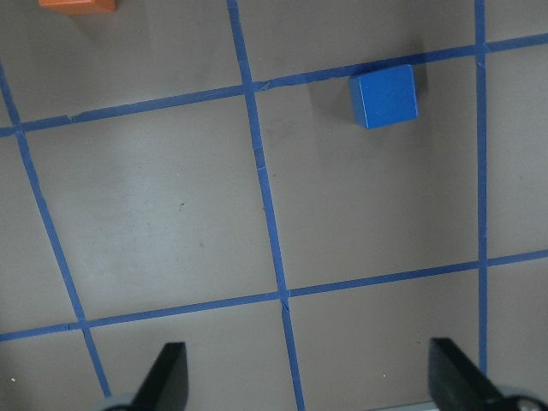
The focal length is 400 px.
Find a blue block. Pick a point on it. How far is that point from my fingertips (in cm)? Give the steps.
Where the fingertips would meet: at (305, 348), depth: about 16.0 cm
Blue block: at (383, 93), depth: about 36.5 cm
Ahead = object depth - fingertip depth = 36.5 - 16.0 = 20.5 cm
Right of the fingertips: about 8.7 cm
Down from the fingertips: about -16.0 cm
Distance = sqrt(ahead^2 + right^2 + down^2) = sqrt(20.5^2 + 8.7^2 + (-16.0)^2) = 27.4 cm
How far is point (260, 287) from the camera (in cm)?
47.4
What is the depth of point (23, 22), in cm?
38.8
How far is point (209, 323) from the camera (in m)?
0.49
